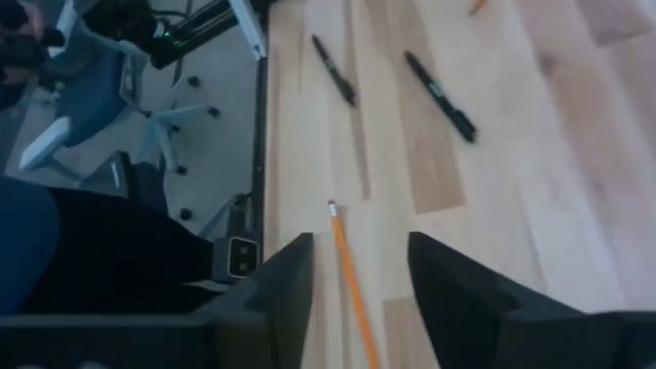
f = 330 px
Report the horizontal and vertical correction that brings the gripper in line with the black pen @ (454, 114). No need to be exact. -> right: 0.11 metres, up: 0.01 metres
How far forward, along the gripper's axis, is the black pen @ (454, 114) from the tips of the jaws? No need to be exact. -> approximately 0.23 metres
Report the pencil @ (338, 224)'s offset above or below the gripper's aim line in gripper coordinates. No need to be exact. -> down: 0.11 metres
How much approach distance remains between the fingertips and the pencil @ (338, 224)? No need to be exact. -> approximately 0.22 metres
